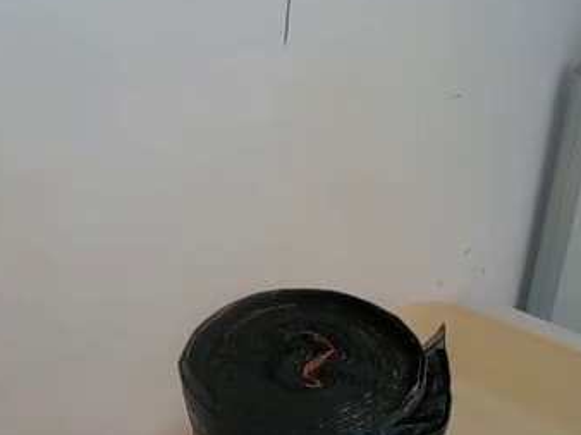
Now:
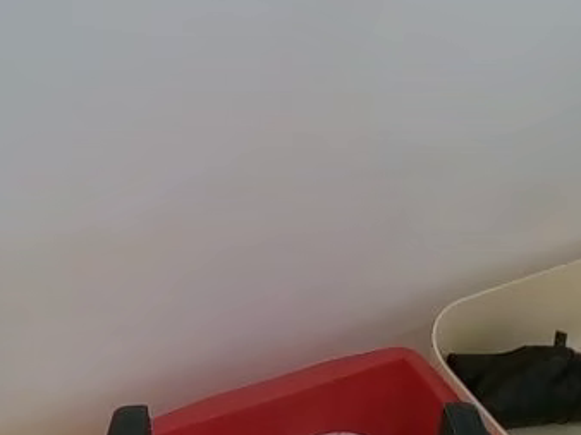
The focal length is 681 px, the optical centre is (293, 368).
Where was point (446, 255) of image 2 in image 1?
[132, 425]
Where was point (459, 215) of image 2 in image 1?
[130, 388]
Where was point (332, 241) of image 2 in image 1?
out of view
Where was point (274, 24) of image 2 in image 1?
out of view
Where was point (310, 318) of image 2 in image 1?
out of view
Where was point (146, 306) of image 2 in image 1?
out of view
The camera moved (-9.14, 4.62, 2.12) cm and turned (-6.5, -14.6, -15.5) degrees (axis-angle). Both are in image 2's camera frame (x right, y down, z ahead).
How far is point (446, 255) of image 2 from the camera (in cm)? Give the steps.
In image 1: (132, 425)
Lens distortion: small
With the camera's turn undone = (132, 425) rotated by (6.5, 14.6, 15.5) degrees = (308, 327)
Parallax in x = 308 - 446 = -138 px
Pixels from centre = 308 - 293 = 15 px
Depth = (focal length * move right - pixels from centre * move ahead) / parallax = (681 * (-9.14) - 15 * 2.12) / (-138) = (-6224.34 - 31.8) / (-138) = -6256.14 / (-138) = 45.3 cm
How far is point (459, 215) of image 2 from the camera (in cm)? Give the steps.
In image 1: (130, 388)
Lens distortion: small
With the camera's turn undone = (130, 388) rotated by (6.5, 14.6, 15.5) degrees = (315, 291)
Parallax in x = 315 - 459 = -144 px
Pixels from centre = 315 - 293 = 22 px
Depth = (focal length * move right - pixels from centre * move ahead) / parallax = (681 * (-9.14) - 22 * 2.12) / (-144) = (-6224.34 - 46.64) / (-144) = -6270.98 / (-144) = 43.5 cm
